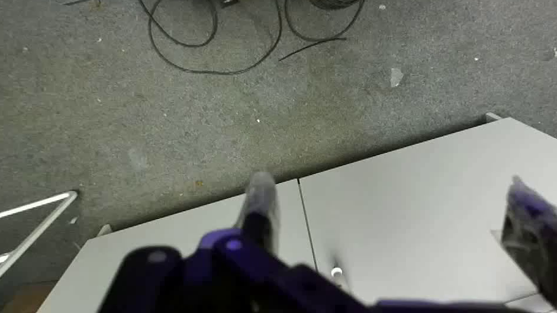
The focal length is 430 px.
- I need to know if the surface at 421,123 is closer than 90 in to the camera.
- Yes.
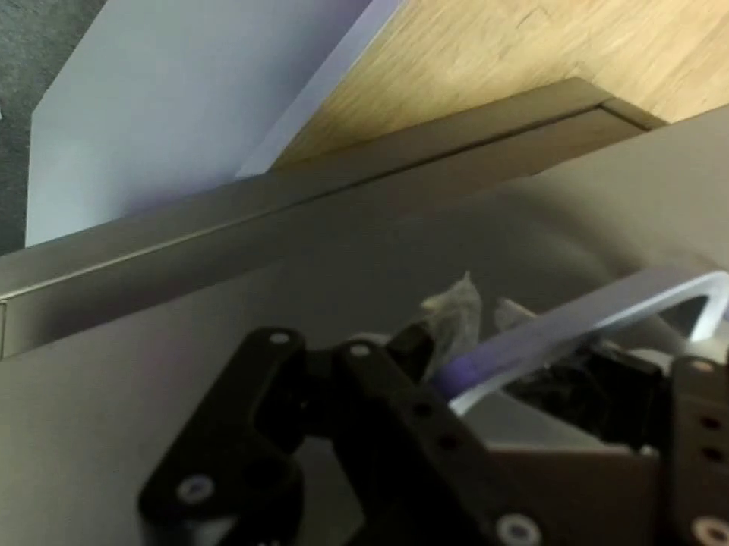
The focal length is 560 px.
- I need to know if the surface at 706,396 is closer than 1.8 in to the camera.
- No.
